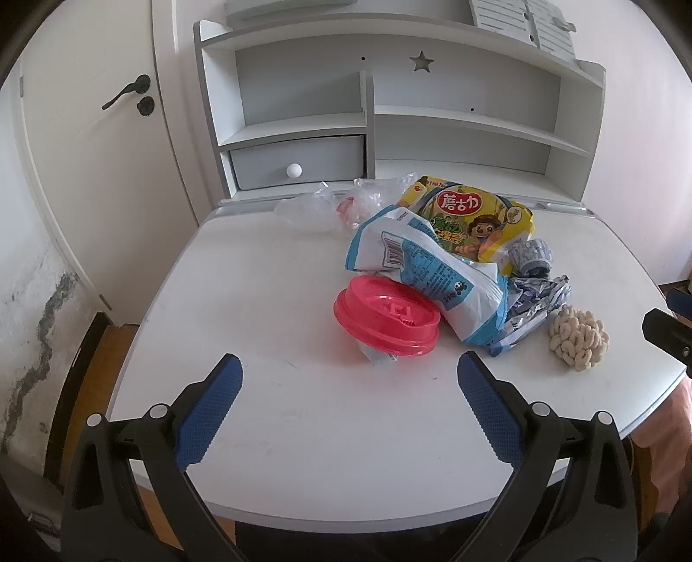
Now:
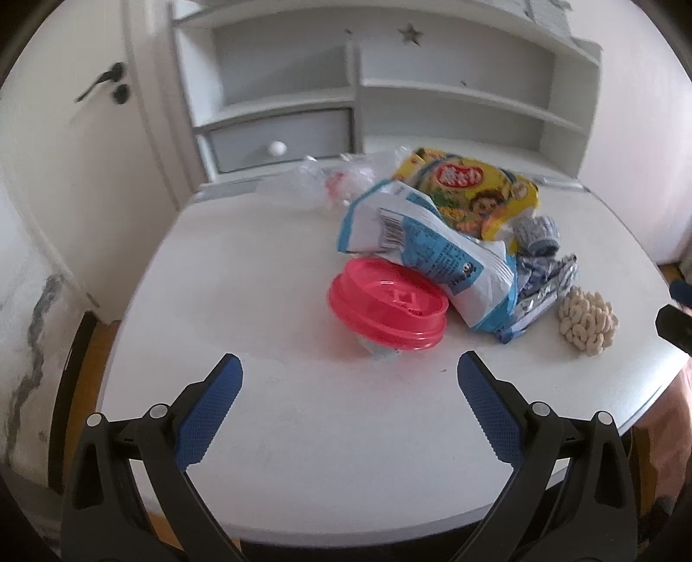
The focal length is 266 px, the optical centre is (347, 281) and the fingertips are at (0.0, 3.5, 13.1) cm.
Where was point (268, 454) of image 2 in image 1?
[268, 450]
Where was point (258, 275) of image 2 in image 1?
[271, 288]
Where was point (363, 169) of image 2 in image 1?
[372, 194]
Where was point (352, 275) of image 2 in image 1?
[355, 290]
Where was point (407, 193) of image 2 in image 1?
[409, 219]
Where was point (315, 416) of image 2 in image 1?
[315, 413]
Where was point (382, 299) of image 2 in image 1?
[380, 311]
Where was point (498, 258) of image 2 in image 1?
[488, 278]
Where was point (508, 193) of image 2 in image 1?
[504, 218]
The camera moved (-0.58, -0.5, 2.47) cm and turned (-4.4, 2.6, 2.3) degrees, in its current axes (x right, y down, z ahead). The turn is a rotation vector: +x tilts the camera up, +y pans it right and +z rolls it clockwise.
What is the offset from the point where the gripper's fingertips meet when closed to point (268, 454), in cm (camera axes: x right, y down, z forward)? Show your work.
Match in image 1: (268, 450)
Lens distortion: too large to triangulate
Depth by eye ≈ 13.6 cm
Right of the camera ≈ -5.0 cm
Down from the camera ≈ 10.9 cm
Offset = (right, down, depth) − fingertips = (-5.0, 10.9, 13.6) − (0.0, 3.5, 13.1) = (-5.0, 7.4, 0.5) cm
Is that point where the fingertips would close? no
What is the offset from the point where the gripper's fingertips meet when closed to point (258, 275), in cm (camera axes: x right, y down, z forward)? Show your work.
Match in image 1: (271, 288)
Lens distortion: small
Without the rotation = (271, 288) rotated by (4.4, -2.6, -2.3) degrees = (258, 271)
Disparity in y = 271 − 275 = -4 px, too small to triangulate
Depth by eye ≈ 23.9 cm
Right of the camera ≈ -8.2 cm
Down from the camera ≈ -0.6 cm
Offset = (right, down, depth) − fingertips = (-8.2, -0.6, 23.9) − (0.0, 3.5, 13.1) = (-8.2, -4.1, 10.8) cm
Is that point where the fingertips would close? no
